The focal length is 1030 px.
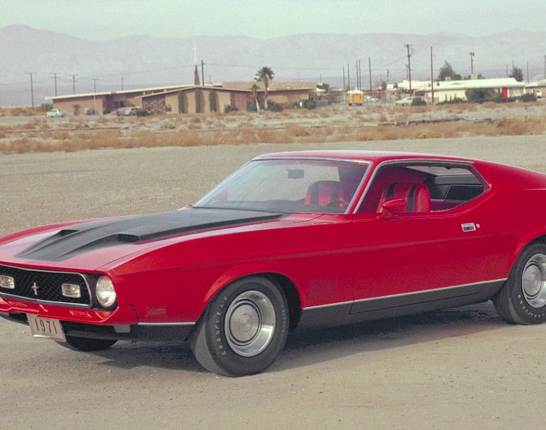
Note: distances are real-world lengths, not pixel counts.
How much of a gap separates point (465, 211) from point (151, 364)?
2.29 meters

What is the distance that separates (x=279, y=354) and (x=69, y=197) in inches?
574

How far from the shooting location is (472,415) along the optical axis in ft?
16.2

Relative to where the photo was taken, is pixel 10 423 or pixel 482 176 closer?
pixel 10 423

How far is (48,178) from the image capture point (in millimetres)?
25446

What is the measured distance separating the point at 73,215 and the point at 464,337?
35.9 ft

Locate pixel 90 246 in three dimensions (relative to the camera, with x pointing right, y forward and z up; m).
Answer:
(-1.01, 5.73, -0.18)

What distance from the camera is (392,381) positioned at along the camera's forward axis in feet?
18.6

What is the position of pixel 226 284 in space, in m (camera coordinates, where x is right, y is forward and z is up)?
(-0.25, 5.55, -0.37)

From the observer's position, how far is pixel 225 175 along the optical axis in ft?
78.6

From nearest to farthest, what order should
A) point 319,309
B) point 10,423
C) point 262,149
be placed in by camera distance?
point 10,423, point 319,309, point 262,149

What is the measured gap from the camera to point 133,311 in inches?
210

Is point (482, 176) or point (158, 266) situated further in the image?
point (482, 176)

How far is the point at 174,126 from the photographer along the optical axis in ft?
227

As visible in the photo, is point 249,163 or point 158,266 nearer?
point 158,266

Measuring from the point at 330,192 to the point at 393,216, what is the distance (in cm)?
44

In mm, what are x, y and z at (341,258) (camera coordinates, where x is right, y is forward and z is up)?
(402, 6038, -255)

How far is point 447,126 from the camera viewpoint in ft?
162

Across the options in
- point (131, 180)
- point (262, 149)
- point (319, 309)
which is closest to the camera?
point (319, 309)

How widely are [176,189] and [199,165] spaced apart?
7712 millimetres

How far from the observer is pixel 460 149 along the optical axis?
3279cm

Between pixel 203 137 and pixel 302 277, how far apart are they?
41.8 meters

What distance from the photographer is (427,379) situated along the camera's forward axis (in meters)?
5.69
